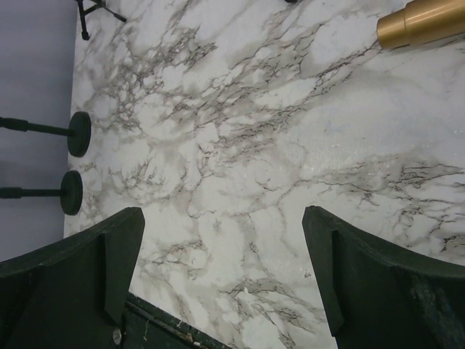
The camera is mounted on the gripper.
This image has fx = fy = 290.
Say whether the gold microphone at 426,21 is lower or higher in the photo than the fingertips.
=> higher
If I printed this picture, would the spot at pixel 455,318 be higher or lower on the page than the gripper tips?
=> lower
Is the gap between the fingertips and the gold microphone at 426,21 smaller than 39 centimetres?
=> yes
